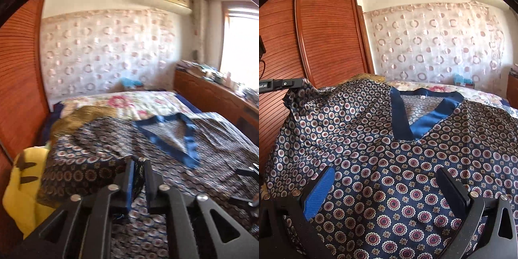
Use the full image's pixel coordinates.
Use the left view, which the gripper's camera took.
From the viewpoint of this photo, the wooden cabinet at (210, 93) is 1.375 meters away.
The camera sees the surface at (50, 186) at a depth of 0.166 meters.
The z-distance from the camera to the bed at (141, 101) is 1.234 meters.
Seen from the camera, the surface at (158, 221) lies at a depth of 0.171 meters.
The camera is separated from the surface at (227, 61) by 1.293 meters.
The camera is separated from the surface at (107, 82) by 1.949 meters.
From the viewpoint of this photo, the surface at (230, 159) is 0.272 meters away.
